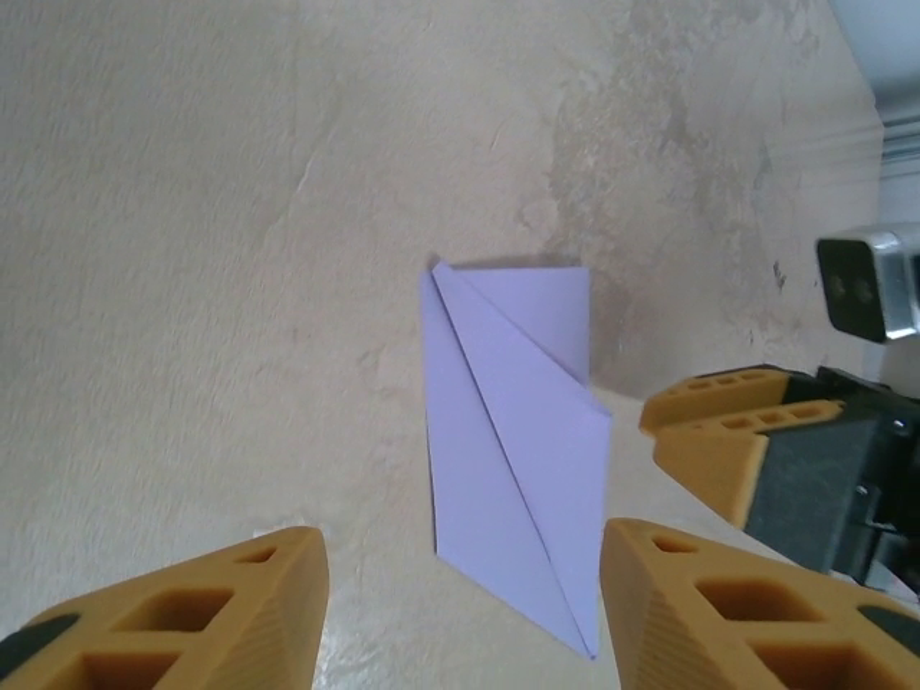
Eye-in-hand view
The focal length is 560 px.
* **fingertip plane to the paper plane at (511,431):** 12.2 centimeters
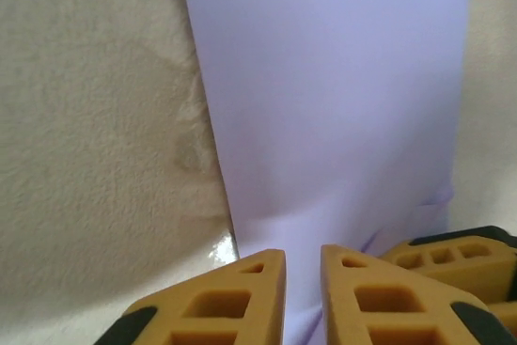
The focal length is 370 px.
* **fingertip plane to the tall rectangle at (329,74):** 3.0 centimeters
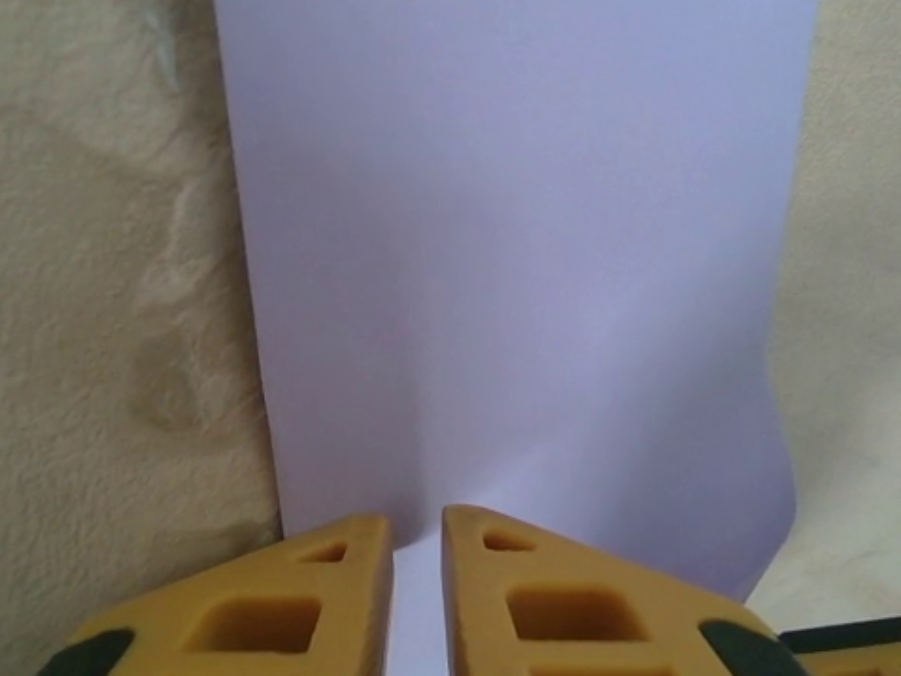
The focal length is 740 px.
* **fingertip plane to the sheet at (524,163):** 1.4 centimeters
